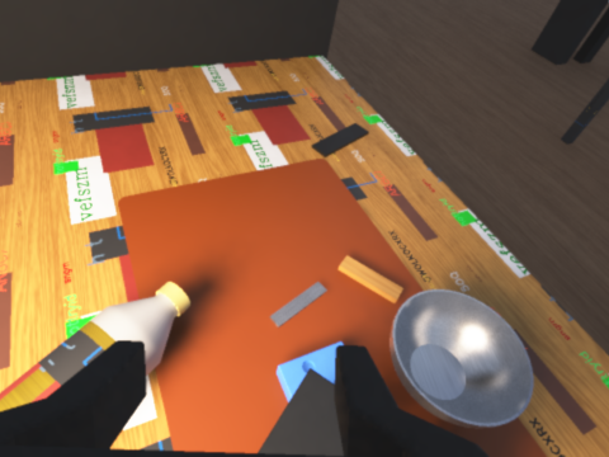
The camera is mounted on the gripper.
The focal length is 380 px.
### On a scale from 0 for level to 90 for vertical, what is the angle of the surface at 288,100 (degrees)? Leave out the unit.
0

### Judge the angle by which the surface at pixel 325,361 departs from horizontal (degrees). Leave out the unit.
0

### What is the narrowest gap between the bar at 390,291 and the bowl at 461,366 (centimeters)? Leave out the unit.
3.1

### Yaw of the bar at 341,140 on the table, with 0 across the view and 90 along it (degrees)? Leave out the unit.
45

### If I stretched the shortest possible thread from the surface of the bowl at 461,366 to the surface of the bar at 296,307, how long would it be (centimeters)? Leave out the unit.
8.0

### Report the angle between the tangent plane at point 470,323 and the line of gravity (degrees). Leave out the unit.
31

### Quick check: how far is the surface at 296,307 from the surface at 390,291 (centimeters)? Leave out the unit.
10.5

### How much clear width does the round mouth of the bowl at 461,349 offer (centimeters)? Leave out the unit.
11.5

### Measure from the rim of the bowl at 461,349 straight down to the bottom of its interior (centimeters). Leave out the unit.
4.9

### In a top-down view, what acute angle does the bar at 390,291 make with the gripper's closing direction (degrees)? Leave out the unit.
32

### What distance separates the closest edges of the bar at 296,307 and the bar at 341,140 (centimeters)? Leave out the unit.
22.4

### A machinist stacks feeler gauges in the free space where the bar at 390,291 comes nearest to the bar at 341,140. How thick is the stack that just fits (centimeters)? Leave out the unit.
18.8

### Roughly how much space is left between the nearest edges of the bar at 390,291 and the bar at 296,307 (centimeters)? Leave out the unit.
3.2

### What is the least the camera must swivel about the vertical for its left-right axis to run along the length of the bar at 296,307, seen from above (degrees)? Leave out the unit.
43

